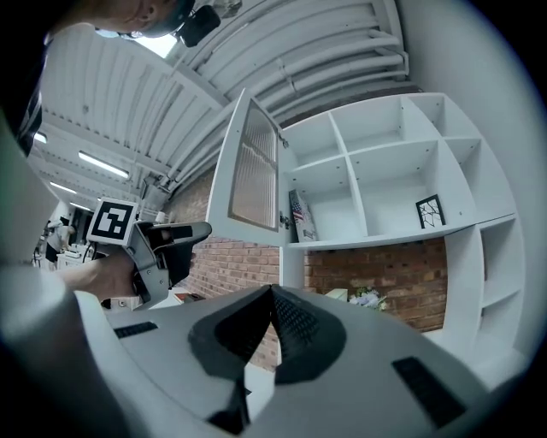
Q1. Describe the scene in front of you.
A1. You are facing a white shelving unit with several mostly empty compartments and an open door with a ribbed panel, set against a brick wall. Another gripper, with a hand holding it, is at the left. A white ceiling with pipes and strip lights is overhead, and your own dark gripper fingers are at the bottom.

Q2. For this image, determine the depth of the door at pixel x=249, y=162. Reply in plain English.
A2. The range from the camera to the door at pixel x=249, y=162 is 374 mm.

Q3. How far apart are the door at pixel x=249, y=162 and point x=256, y=196 in real space, point to point? Reply in plain English.
A3. Straight-line distance, the door at pixel x=249, y=162 to point x=256, y=196: 107 mm.

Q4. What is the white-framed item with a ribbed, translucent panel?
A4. It is an open cabinet door.

Q5. Which one is more in the foreground, point x=341, y=216 or point x=308, y=155? Reply in plain English.
A5. In the depth comparison of point x=341, y=216 and point x=308, y=155, the closer one is point x=341, y=216.

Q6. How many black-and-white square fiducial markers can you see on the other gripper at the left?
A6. One.

